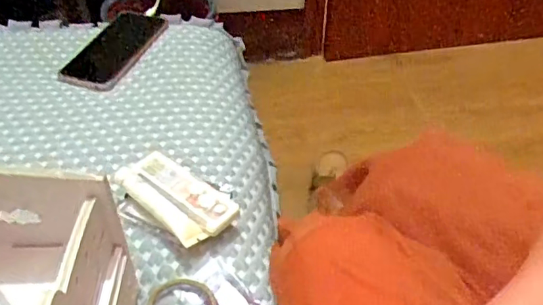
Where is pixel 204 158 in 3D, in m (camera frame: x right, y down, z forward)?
(-0.070, 0.006, 0.546)

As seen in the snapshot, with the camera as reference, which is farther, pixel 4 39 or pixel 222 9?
pixel 222 9

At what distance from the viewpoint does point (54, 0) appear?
1.19 m

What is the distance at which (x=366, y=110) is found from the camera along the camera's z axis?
1.54m

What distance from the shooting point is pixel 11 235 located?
383 mm

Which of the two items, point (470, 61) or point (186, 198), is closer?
point (186, 198)

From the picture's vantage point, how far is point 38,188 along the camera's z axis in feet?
1.15

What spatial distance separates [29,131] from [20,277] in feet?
0.69

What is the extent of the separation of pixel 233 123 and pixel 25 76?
0.27 meters

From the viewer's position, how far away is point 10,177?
0.34 m

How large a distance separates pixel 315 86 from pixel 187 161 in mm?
1135

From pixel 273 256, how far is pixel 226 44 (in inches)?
14.02

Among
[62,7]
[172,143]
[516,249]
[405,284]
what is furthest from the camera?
[62,7]

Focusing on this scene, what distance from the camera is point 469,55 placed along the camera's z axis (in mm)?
1198

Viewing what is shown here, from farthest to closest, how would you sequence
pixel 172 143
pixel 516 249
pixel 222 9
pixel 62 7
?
pixel 222 9 → pixel 62 7 → pixel 172 143 → pixel 516 249

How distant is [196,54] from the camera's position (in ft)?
2.23

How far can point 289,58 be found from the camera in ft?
5.07

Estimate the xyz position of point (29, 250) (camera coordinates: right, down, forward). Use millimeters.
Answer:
(-182, 73, 393)

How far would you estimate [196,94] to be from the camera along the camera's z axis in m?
0.62

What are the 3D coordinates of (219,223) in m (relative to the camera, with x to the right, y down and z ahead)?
(-0.045, 0.062, 0.456)

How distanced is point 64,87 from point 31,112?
0.06 meters

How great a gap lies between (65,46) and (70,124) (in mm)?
164

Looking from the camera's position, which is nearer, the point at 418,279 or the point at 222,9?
the point at 418,279
